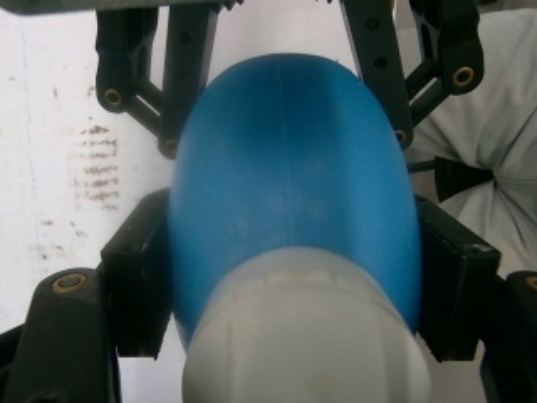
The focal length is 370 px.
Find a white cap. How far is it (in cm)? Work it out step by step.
Pixel: (302, 338)
Endpoints: (198, 324), (405, 324)
Span in pixels = 405 - 198 = 207 px
Real span: about 3.1 cm
Depth = focal length * real span / span in pixels = 370 * 3.1 / 207 = 5.5 cm
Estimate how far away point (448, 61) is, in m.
0.091
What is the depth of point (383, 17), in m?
0.088
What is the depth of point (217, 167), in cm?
6.6
